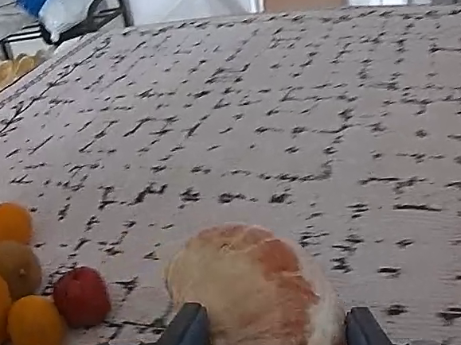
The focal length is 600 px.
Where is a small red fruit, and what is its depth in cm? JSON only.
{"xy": [79, 295], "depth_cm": 22.1}
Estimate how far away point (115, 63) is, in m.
0.496
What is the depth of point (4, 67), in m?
1.972
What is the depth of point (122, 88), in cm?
44.2
